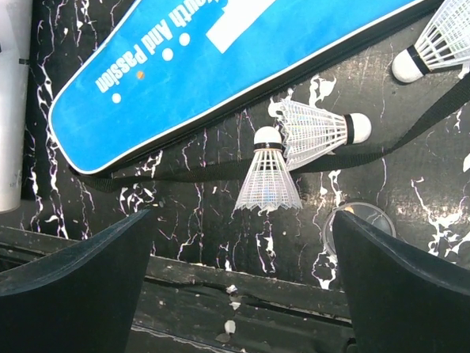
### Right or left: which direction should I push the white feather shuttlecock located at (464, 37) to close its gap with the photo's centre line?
left

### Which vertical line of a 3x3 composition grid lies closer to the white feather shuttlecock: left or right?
right

